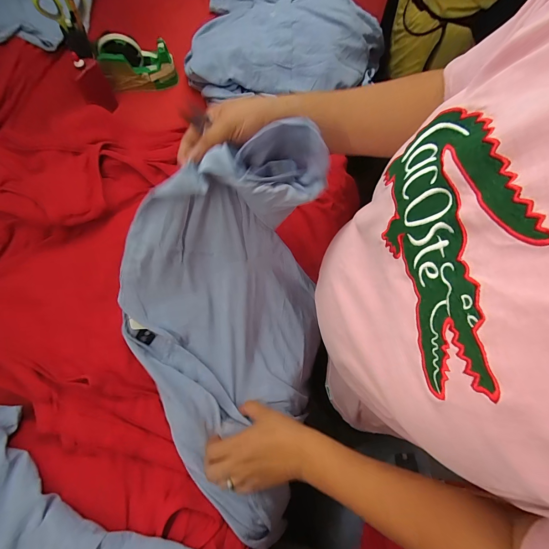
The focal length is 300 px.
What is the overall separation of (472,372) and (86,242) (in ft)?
1.90

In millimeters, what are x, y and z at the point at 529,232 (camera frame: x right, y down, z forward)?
(138, -23, 160)

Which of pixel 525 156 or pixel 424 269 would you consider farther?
pixel 424 269

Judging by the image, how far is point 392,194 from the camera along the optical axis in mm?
252

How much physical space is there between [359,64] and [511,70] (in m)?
0.55

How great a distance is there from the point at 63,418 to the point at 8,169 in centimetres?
42.7

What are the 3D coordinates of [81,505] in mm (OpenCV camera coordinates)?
(-253, 304, 389)

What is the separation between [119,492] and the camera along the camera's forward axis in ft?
1.32

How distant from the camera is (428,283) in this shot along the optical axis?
8.31 inches

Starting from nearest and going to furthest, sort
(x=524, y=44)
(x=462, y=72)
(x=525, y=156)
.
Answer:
(x=525, y=156) < (x=524, y=44) < (x=462, y=72)

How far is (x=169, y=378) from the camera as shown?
456 mm

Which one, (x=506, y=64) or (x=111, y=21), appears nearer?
(x=506, y=64)

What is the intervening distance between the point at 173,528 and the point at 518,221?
1.646ft

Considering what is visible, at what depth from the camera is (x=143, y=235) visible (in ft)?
1.26

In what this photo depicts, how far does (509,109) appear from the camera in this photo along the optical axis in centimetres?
18.2

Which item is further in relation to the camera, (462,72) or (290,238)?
(290,238)

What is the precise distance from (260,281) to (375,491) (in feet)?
0.99

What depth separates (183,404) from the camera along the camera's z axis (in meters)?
0.45

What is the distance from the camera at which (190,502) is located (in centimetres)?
39.9

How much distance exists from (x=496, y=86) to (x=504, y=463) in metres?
0.24

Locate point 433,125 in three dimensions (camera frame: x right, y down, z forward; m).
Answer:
(0.124, -0.116, 0.231)

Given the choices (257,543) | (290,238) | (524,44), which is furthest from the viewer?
(290,238)

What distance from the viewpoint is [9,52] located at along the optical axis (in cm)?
60.8
